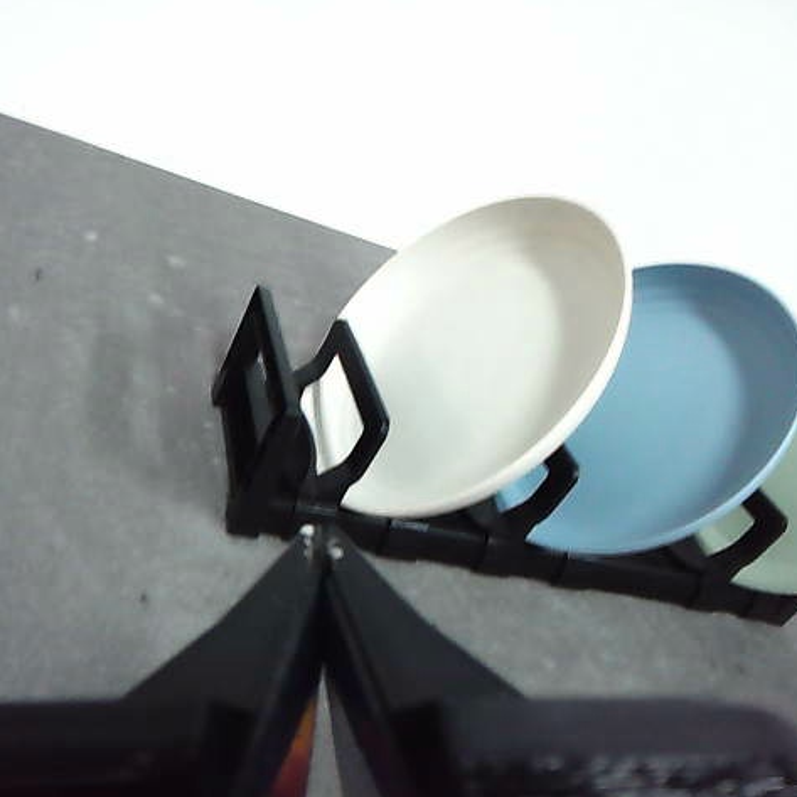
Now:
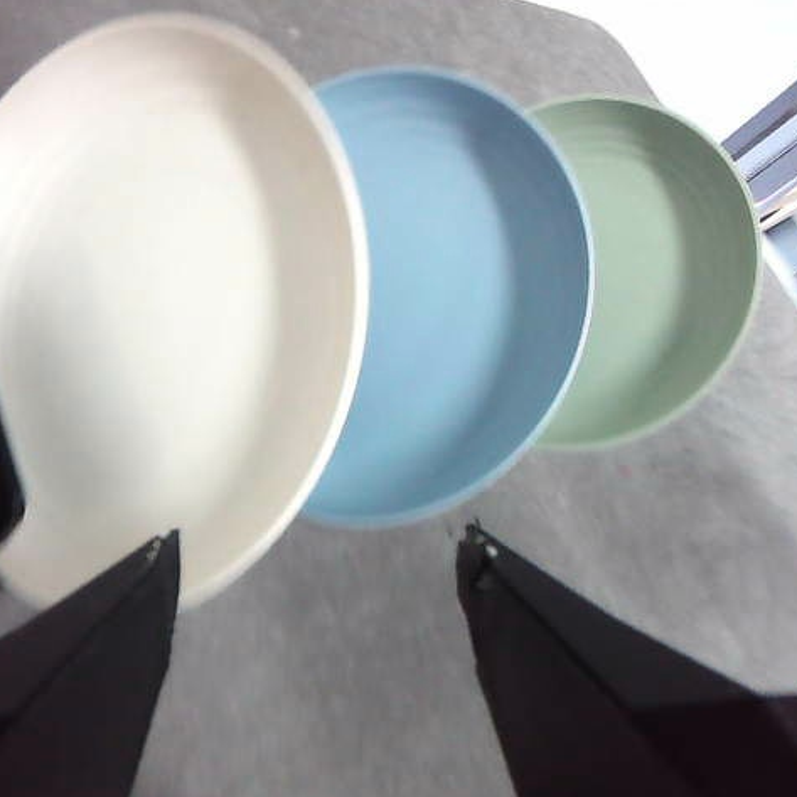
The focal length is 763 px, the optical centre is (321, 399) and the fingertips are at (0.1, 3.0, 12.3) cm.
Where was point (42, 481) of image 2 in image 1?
[383, 464]
